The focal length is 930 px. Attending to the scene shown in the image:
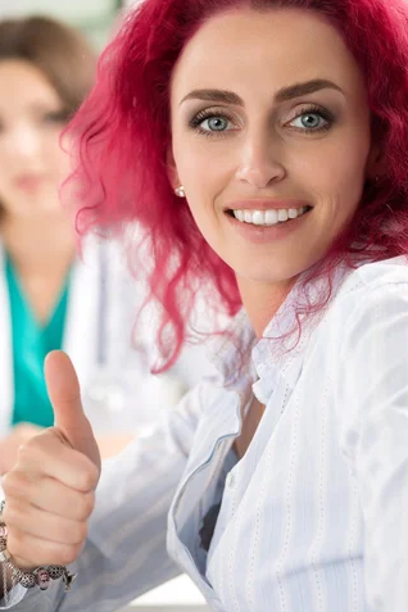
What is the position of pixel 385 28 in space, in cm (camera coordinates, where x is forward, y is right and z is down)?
(80, 16, -24)

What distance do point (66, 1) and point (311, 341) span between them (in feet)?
6.89

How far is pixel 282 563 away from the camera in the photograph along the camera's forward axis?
2.36 ft

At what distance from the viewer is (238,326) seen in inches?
39.5

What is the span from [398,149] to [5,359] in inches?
50.7

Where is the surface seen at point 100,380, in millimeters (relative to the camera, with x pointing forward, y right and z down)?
(1845, -205, 147)

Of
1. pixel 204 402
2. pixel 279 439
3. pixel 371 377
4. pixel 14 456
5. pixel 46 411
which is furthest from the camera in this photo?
pixel 46 411

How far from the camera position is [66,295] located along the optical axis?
2.02 m

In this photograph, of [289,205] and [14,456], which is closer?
[289,205]

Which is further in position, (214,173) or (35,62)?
(35,62)

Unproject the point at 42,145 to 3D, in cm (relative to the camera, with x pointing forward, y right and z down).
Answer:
(201, -35, -35)

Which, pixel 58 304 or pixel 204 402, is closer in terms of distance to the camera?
pixel 204 402

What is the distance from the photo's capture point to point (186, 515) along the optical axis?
2.98 feet

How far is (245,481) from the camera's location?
2.60 ft

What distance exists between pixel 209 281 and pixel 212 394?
16 cm

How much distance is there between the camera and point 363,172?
841 mm

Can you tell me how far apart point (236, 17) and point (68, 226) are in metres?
1.35

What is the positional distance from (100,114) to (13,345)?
105 cm

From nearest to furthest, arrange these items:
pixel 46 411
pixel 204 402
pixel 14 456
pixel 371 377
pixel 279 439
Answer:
pixel 371 377, pixel 279 439, pixel 204 402, pixel 14 456, pixel 46 411

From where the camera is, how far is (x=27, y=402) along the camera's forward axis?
194 centimetres

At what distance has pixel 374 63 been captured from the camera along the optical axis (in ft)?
2.63

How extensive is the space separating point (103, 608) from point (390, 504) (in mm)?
450

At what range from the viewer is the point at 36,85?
77.8 inches
